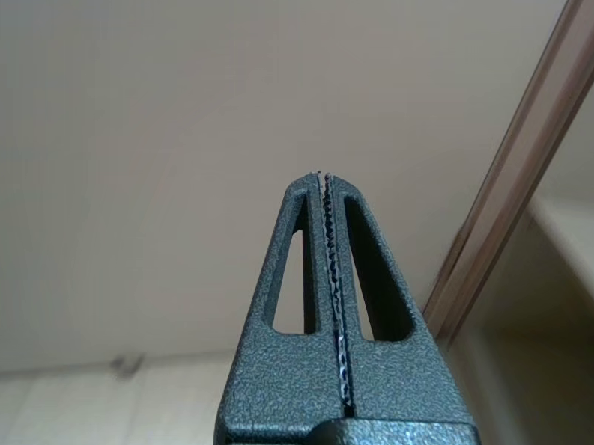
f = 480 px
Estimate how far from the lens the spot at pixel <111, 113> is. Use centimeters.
62 centimeters

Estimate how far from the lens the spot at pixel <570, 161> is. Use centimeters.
77 centimeters

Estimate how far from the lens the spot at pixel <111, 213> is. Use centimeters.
71 centimeters

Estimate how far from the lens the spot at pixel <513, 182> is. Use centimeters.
81 centimeters

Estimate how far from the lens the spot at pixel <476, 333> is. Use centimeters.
104 centimeters

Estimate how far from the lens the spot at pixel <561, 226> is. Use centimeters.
78 centimeters

